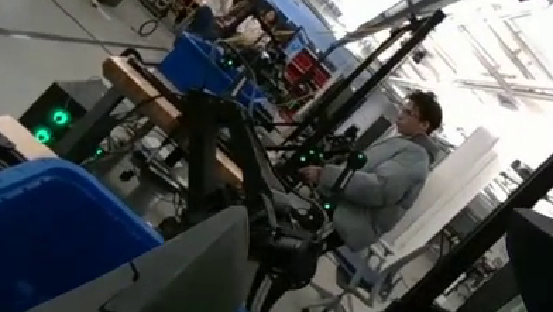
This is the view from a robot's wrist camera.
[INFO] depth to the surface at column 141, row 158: 303 centimetres
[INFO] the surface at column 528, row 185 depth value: 72 centimetres
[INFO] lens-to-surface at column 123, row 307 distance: 6 centimetres
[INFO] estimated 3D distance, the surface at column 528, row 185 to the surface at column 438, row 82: 467 centimetres
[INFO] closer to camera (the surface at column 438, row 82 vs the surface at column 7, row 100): the surface at column 7, row 100
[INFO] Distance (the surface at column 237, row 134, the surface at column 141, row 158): 230 centimetres
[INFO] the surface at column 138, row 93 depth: 182 centimetres
